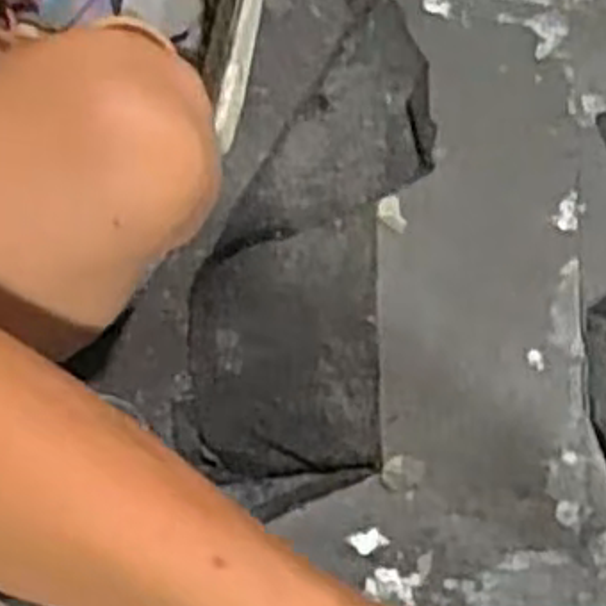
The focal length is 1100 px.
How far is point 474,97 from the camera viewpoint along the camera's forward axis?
93.5 cm

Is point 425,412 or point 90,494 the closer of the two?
point 90,494

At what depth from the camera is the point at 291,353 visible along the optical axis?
84.2cm

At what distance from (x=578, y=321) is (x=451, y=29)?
10.59 inches

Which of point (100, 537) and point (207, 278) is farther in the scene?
point (207, 278)

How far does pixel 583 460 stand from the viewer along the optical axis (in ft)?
2.821

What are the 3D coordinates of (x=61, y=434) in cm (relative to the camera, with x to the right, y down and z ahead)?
(-7.5, 4.1, 34.1)

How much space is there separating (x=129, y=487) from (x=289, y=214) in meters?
0.540

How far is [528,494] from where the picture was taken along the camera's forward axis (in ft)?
2.776

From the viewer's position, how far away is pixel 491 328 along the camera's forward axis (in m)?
0.875

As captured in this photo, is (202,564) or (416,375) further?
(416,375)

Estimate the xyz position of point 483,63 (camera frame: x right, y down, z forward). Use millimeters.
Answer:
(151, -203, 946)

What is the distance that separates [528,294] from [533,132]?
0.461 ft

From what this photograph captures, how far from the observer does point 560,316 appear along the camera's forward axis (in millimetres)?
893

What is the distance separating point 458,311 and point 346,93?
19.5cm

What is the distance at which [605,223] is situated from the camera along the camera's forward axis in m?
0.916

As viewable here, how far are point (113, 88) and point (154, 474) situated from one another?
14.5cm

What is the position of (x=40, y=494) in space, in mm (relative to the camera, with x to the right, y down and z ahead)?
(-81, 59, 339)

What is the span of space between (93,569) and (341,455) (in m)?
0.486

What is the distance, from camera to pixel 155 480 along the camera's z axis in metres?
0.347

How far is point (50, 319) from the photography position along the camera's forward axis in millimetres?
434
